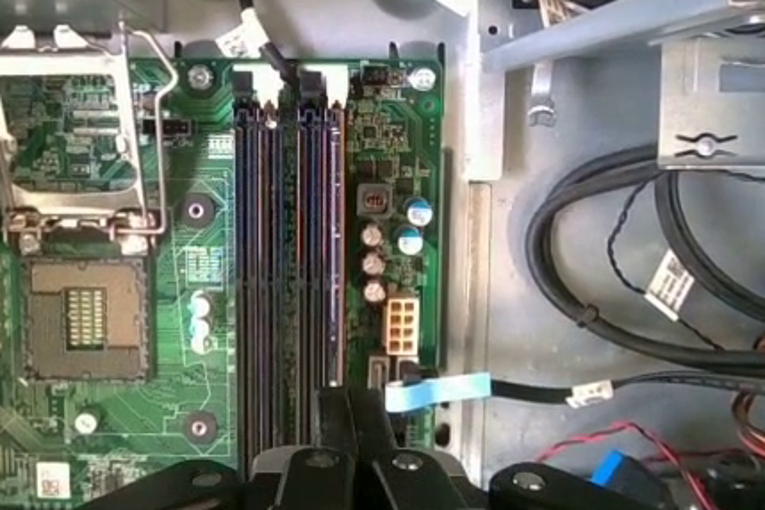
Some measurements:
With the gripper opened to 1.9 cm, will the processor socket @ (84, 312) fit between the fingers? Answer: no
